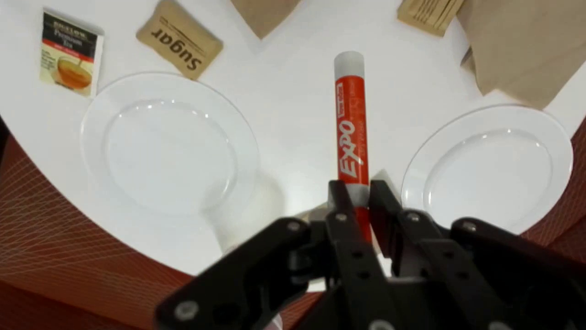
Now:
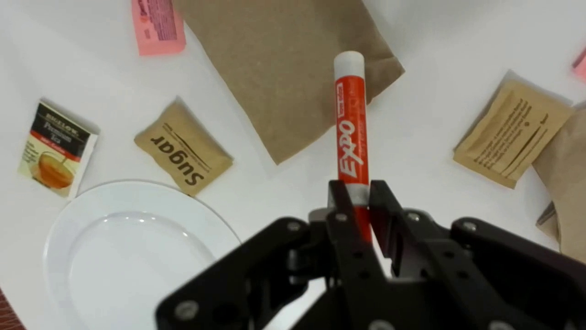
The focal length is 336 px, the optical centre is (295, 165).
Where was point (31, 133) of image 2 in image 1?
[43, 41]
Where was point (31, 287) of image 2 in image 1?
[76, 176]
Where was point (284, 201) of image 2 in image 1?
[270, 73]
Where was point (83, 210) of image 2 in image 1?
[106, 105]
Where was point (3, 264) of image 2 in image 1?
[48, 161]
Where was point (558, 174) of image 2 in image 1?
[474, 20]
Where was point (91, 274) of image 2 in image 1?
[124, 157]
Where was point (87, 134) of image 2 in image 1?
[94, 35]
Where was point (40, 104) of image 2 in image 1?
[45, 13]
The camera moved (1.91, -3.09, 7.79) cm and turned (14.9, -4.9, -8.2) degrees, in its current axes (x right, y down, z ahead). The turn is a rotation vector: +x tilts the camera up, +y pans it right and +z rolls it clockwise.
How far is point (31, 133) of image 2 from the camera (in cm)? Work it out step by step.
In image 1: (43, 41)
Lens distortion: small
Without the rotation = (43, 41) rotated by (-14.9, 4.9, 8.2) degrees = (112, 109)
Shift in x = 112 - 31 = 81 px
Pixels from centre = 112 - 295 = -183 px
Depth = (focal length * move right - pixels from centre * move ahead) / shift = (336 * 1.91 - (-183) * 7.79) / 81 = (641.76 - (-1425.57)) / 81 = 2067.33 / 81 = 25.5 cm
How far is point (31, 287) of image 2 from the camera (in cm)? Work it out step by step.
In image 1: (76, 176)
Lens distortion: small
Without the rotation = (76, 176) rotated by (-14.9, 4.9, 8.2) degrees = (104, 234)
Shift in x = 104 - 31 = 73 px
Pixels from centre = 104 - 295 = -191 px
Depth = (focal length * move right - pixels from centre * move ahead) / shift = (336 * 1.91 - (-191) * 7.79) / 73 = (641.76 - (-1487.89)) / 73 = 2129.65 / 73 = 29.2 cm
